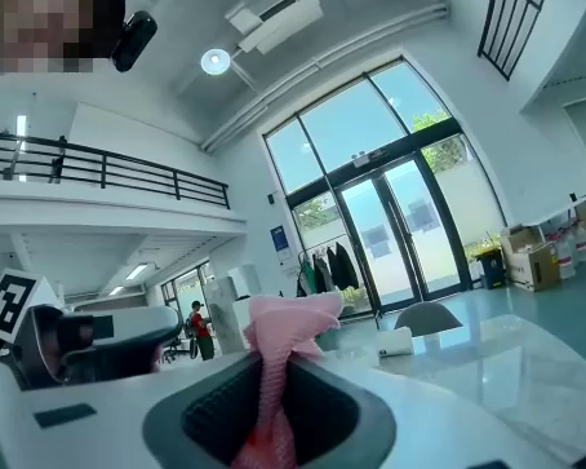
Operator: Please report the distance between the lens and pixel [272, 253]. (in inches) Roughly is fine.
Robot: The depth is 147 inches.
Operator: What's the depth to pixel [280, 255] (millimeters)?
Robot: Around 3672 millimeters.
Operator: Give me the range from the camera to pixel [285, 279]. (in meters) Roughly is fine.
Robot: Estimated at 3.56 meters.
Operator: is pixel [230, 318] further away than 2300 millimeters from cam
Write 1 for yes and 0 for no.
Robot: 1
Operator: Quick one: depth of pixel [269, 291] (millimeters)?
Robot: That's 3702 millimeters.
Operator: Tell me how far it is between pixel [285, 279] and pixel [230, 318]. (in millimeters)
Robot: Roughly 1436 millimeters in a straight line.
